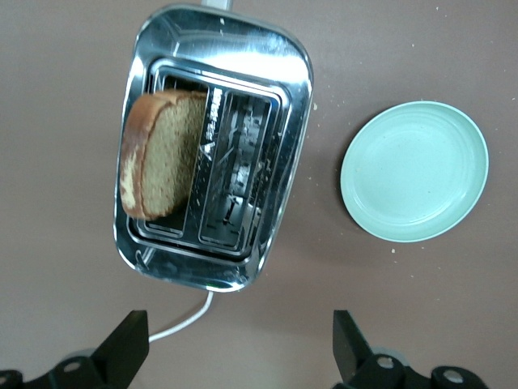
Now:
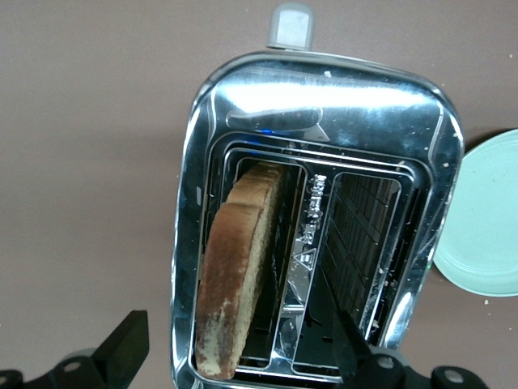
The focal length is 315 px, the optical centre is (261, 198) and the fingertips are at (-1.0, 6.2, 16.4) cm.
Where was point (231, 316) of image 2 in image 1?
[140, 158]
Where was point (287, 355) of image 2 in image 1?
[195, 225]
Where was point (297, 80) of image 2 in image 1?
[203, 24]
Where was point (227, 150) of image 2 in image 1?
[157, 68]
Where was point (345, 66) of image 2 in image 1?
[233, 17]
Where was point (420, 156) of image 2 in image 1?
[281, 81]
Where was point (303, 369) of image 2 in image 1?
[207, 241]
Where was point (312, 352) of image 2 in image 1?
[217, 234]
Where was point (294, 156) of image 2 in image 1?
[201, 76]
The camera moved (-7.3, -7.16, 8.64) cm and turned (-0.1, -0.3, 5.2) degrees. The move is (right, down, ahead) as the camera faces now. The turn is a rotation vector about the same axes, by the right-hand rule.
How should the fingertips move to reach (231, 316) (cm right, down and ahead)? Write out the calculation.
Match in image 1: (140, 158)
Lens distortion: small
Corrected for the turn = (140, 158) rotated by (0.1, 0.3, -5.2) degrees = (139, 169)
Parallax in y = 169 - 316 = -147 px
Pixels from centre = 169 - 198 = -29 px
Depth = (focal length * move down - pixels from centre * move ahead) / parallax = (315 * (-7.16) - (-29) * 8.64) / (-147) = (-2255.4 - (-250.56)) / (-147) = -2004.84 / (-147) = 13.6 cm
Right of the camera = (x - centre x) * depth / focal length = (231 - 261) * 13.6 / 315 = -1.3 cm
Down from the camera = (y - centre y) * depth / focal length = (316 - 198) * 13.6 / 315 = 5.1 cm
Offset = (right, down, depth) - fingertips = (-1.3, 5.1, 13.6) - (-1.0, 6.2, 16.4) = (-0.3, -1.1, -2.8) cm
If I closed now, would that point be between the fingertips? maybe
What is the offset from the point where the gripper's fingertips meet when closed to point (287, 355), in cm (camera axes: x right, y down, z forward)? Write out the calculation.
Match in image 1: (195, 225)
Lens distortion: small
Corrected for the turn = (195, 225) rotated by (0.1, 0.3, -5.2) degrees = (199, 230)
Parallax in y = 230 - 355 = -125 px
Pixels from centre = 230 - 198 = 32 px
Depth = (focal length * move down - pixels from centre * move ahead) / parallax = (315 * (-7.16) - 32 * 8.64) / (-125) = (-2255.4 - 276.48) / (-125) = -2531.88 / (-125) = 20.3 cm
Right of the camera = (x - centre x) * depth / focal length = (287 - 261) * 20.3 / 315 = 1.7 cm
Down from the camera = (y - centre y) * depth / focal length = (355 - 198) * 20.3 / 315 = 10.1 cm
Offset = (right, down, depth) - fingertips = (1.7, 10.1, 20.3) - (-1.0, 6.2, 16.4) = (2.7, 3.9, 3.9) cm
If I closed now, would that point be between the fingertips? no
